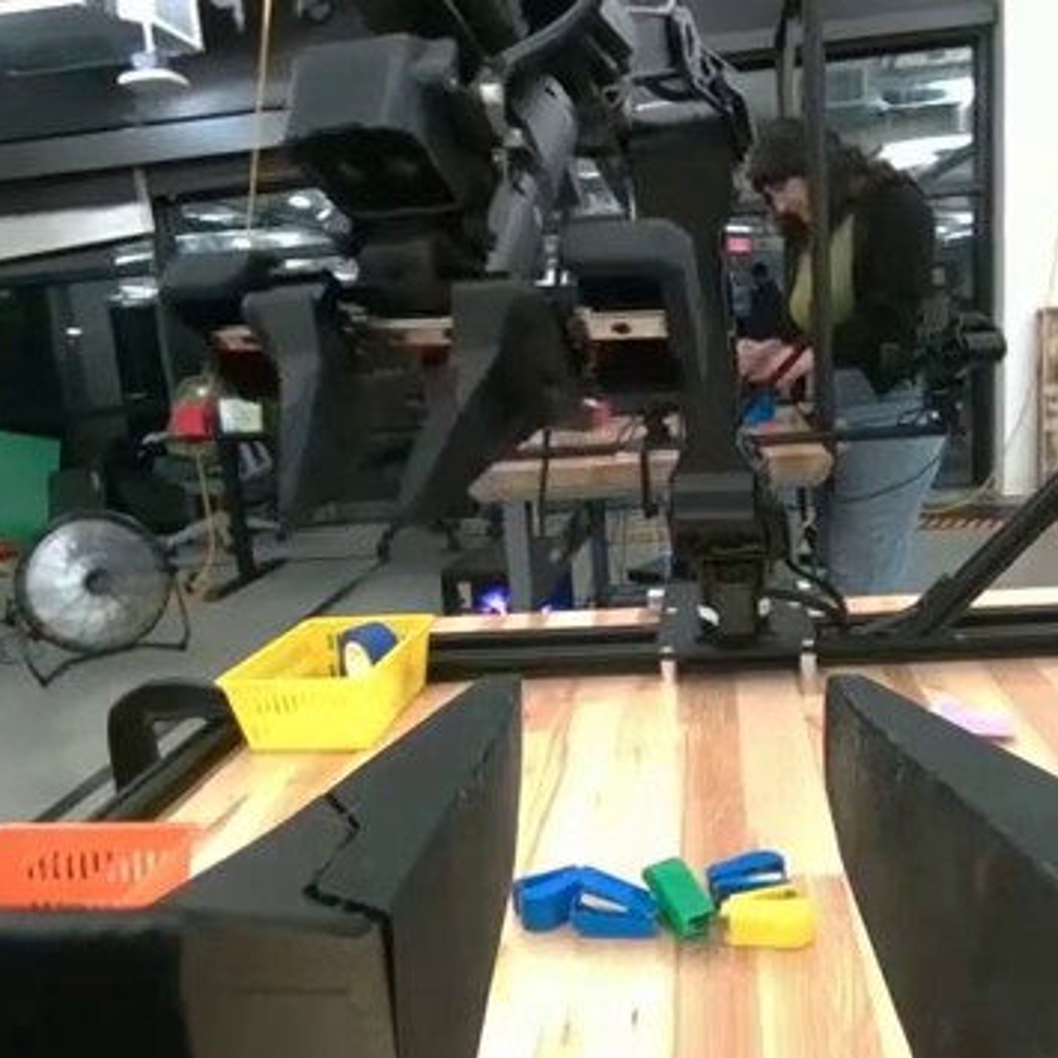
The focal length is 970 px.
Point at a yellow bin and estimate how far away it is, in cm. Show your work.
Position in the image: (308, 710)
Opposite edges: (222, 688), (424, 680)
Span in the image = sqrt((424 - 222)**2 + (688 - 680)**2) = 202 px
Real span ~ 15.1 cm
Depth = focal length * real span / span in the image = 970 * 15.1 / 202 = 72.5 cm
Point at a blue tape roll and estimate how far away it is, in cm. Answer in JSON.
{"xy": [368, 642], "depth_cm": 74.8}
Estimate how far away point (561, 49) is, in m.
0.373
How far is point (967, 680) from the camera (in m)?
0.698
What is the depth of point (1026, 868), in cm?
6.6
